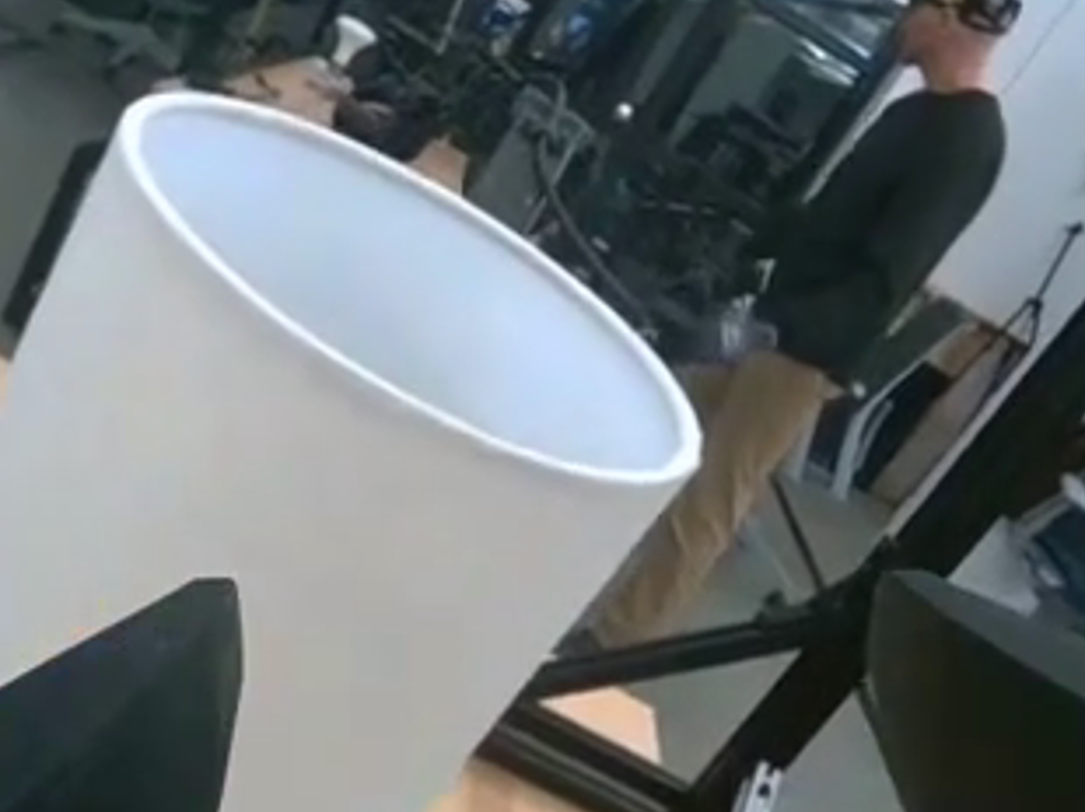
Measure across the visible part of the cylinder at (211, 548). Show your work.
Physical size ≈ 13.6 cm
Edge pixels: (5, 395), (474, 745)
Size in the image = √((474 − 5)² + (745 − 395)²) = 585 px
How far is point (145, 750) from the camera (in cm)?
8.1
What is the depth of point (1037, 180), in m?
4.354
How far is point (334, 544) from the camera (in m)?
0.220
